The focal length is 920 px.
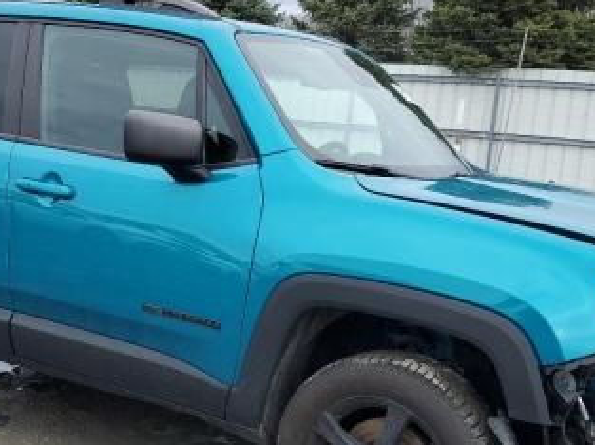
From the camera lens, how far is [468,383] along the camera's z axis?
2.96m

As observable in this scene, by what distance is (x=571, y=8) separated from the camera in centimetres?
2630

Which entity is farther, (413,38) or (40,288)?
(413,38)

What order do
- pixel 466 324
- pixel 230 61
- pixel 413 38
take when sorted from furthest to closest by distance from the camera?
pixel 413 38, pixel 230 61, pixel 466 324

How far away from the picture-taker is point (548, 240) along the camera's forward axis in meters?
2.79

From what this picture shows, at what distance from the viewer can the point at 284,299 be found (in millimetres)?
3079

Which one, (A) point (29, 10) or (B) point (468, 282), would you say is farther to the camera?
(A) point (29, 10)

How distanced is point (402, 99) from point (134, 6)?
4.33 feet

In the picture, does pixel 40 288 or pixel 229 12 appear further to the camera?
pixel 229 12

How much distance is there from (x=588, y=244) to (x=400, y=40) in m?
28.3

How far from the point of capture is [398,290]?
289 centimetres

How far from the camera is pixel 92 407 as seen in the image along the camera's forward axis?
4.54 m

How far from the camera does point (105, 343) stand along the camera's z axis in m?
3.52

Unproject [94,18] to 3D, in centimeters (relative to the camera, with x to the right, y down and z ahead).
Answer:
(-83, -83, 380)

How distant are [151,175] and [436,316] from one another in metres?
1.21

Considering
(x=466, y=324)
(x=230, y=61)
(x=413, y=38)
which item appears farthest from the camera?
(x=413, y=38)

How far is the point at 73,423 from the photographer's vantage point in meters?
4.32

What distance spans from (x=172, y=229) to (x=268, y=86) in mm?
641

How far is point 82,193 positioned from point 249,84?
763 mm

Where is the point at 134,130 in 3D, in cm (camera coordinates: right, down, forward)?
(-56, -31, 314)

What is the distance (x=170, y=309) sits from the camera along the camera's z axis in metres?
3.33

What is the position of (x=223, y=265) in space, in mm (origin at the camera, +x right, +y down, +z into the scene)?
(-259, 150, 3201)

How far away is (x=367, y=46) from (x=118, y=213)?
27661 millimetres
